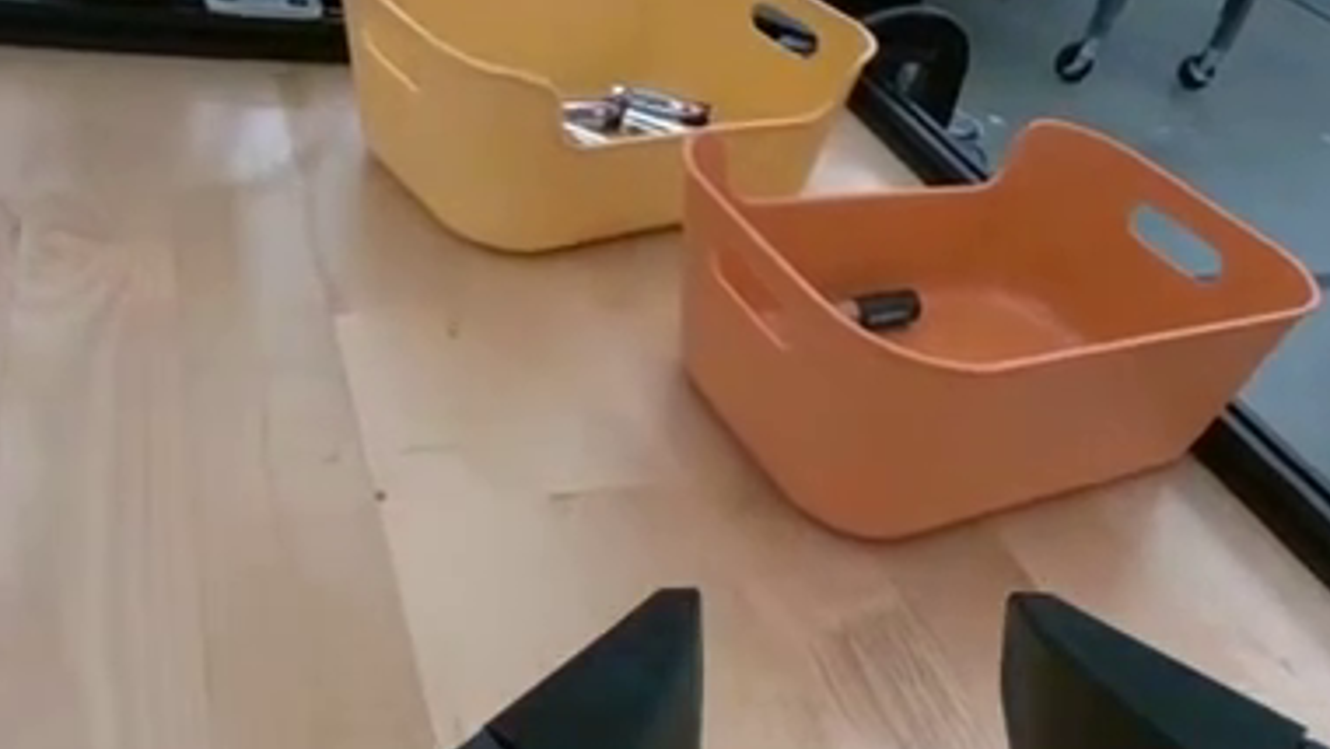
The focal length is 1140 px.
I'm wondering whether the orange bin at pixel [1069, 365] is less wide than 11 cm.
A: No
B: Yes
A
I need to know which of the orange bin at pixel [1069, 365] and the small battery at pixel [670, 103] is farther from the camera.
A: the orange bin
B: the small battery
B
Quick one: depth of the yellow bin at pixel [579, 15]?
A: 115.0 cm
B: 54.1 cm
B
